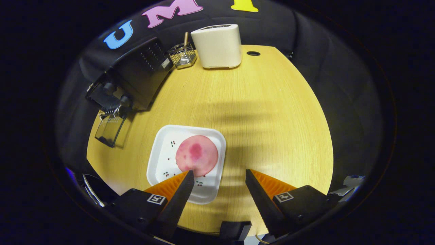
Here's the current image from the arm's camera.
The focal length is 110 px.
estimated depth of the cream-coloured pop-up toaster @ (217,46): 0.216 meters
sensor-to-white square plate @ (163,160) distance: 0.210 meters
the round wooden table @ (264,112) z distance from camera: 0.221 meters
